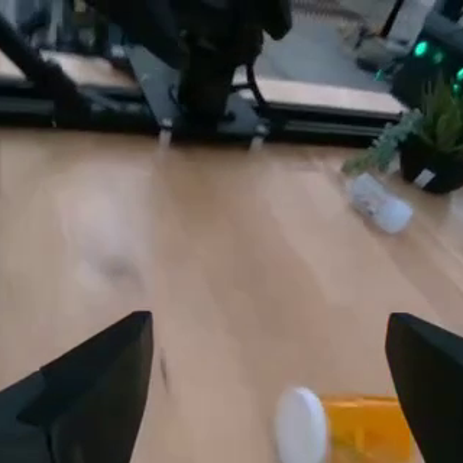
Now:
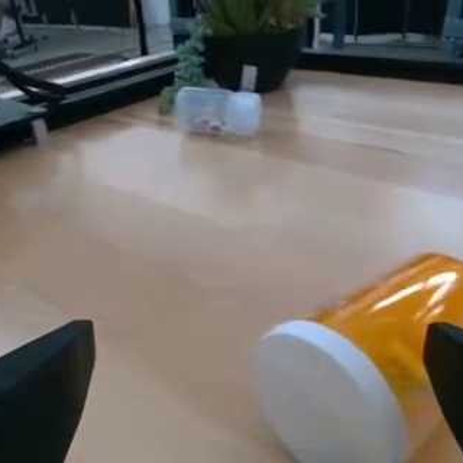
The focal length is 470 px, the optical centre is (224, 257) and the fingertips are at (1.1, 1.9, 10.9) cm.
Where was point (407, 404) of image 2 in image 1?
[333, 457]
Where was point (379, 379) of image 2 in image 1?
[326, 442]
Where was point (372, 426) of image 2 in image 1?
[313, 455]
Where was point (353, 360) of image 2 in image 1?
[321, 427]
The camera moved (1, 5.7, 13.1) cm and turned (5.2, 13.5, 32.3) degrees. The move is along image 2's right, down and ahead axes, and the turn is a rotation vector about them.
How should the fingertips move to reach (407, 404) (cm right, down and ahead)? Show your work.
Same point in image 1: (333, 457)
Lens distortion: small
With the camera's turn undone = (333, 457) rotated by (-5.2, -13.5, -32.3) degrees = (327, 436)
Parallax in x = 327 - 407 = -80 px
Pixels from centre = 327 - 224 = 103 px
Depth = (focal length * move right - pixels from centre * move ahead) / parallax = (470 * 1 - 103 * 13.1) / (-80) = (470 - 1349.3) / (-80) = -879.3 / (-80) = 11.0 cm
Right of the camera = (x - centre x) * depth / focal length = (407 - 224) * 11.0 / 470 = 4.3 cm
Down from the camera = (y - centre y) * depth / focal length = (404 - 257) * 11.0 / 470 = 3.4 cm
From the fingertips = (right, down, depth) - fingertips = (4.3, 3.4, 11.0) - (1.1, 1.9, 10.9) = (3.2, 1.5, 0.1) cm
Is that point where the fingertips would close? maybe
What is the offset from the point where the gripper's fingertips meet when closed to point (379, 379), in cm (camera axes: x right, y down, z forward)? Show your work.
Same point in image 1: (326, 442)
Lens distortion: small
With the camera's turn undone = (326, 442) rotated by (-5.2, -13.5, -32.3) degrees = (314, 428)
Parallax in x = 314 - 379 = -65 px
Pixels from centre = 314 - 224 = 90 px
Depth = (focal length * move right - pixels from centre * move ahead) / parallax = (470 * 1 - 90 * 13.1) / (-65) = (470 - 1179) / (-65) = -709 / (-65) = 10.9 cm
Right of the camera = (x - centre x) * depth / focal length = (379 - 224) * 10.9 / 470 = 3.6 cm
Down from the camera = (y - centre y) * depth / focal length = (379 - 257) * 10.9 / 470 = 2.8 cm
From the fingertips = (right, down, depth) - fingertips = (3.6, 2.8, 10.9) - (1.1, 1.9, 10.9) = (2.5, 0.9, 0.0) cm
Is that point where the fingertips would close? maybe
